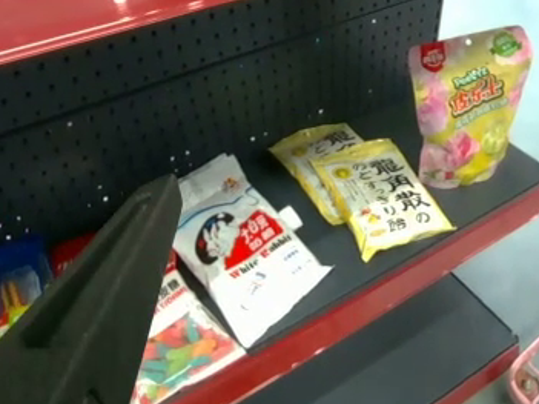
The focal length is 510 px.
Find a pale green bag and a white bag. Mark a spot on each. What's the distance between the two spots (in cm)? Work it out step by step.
Pale green bag: at (467, 83), depth: about 64.2 cm
White bag: at (246, 246), depth: about 59.6 cm
Difference in the image plane: about 34.1 cm
Depth difference = 64.2 - 59.6 = 4.6 cm
Straight-line distance = sqrt(difference in the image plane^2 + depth difference^2) = sqrt(34.1^2 + 4.6^2) = 34.4 cm
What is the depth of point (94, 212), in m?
0.671
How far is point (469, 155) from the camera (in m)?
0.688
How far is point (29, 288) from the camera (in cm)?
56.6
